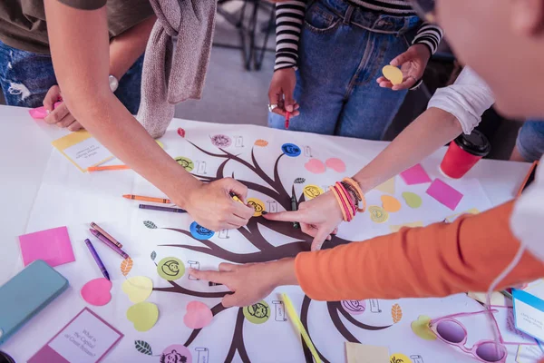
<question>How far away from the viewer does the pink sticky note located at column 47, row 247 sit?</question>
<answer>Around 74.6 centimetres</answer>
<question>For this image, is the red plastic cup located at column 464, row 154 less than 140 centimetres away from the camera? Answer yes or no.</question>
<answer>Yes</answer>
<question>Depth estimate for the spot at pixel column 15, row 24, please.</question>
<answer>Around 85.7 centimetres</answer>
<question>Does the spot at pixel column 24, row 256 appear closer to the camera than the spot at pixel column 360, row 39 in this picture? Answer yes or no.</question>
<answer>Yes</answer>
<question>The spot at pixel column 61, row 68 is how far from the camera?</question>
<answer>Around 67.1 centimetres</answer>
